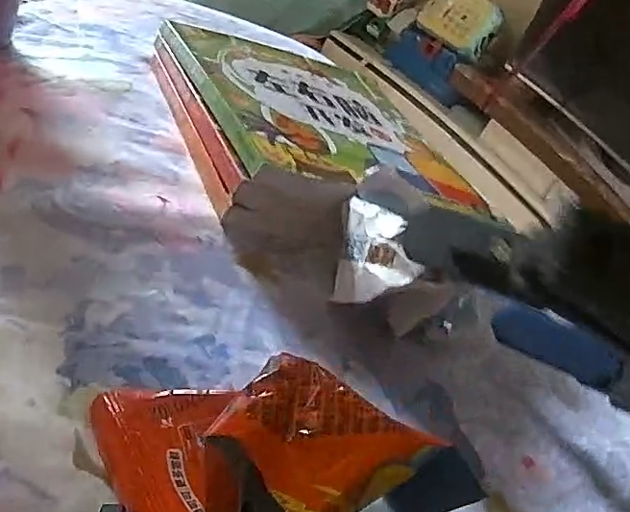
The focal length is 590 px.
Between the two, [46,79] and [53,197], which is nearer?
[53,197]

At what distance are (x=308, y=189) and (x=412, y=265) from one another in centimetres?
7.0

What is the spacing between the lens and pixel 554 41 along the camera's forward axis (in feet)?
4.818

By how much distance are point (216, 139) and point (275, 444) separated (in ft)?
0.591

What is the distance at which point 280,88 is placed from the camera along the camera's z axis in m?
0.321

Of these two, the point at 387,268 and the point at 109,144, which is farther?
the point at 109,144

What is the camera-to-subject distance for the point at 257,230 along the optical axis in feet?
0.799

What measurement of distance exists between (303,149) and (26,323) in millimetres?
149

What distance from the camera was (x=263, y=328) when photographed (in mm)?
199

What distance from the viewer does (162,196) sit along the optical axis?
23.5 centimetres

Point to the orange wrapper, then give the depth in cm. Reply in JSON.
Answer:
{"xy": [315, 448], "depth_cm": 10.2}

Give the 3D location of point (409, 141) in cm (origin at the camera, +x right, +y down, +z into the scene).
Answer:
(5.9, -7.0, 35.8)

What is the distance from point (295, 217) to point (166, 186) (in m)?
0.054

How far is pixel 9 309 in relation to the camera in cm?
15.2

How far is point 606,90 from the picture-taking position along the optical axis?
4.564 feet

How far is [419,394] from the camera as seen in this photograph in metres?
0.214

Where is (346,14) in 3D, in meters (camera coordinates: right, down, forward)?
(0.130, -0.763, 1.793)

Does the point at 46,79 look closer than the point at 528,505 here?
No
